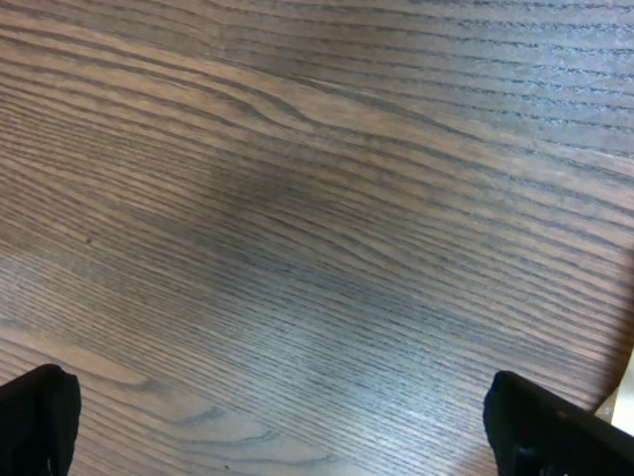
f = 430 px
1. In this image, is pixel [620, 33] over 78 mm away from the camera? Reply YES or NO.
YES
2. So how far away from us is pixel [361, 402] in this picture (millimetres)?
199 mm or so.
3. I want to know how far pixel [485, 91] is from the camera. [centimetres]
It's roughly 15.5 cm from the lens.
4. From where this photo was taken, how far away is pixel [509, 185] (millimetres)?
Approximately 162 mm.
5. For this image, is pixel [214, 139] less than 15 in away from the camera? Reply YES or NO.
YES
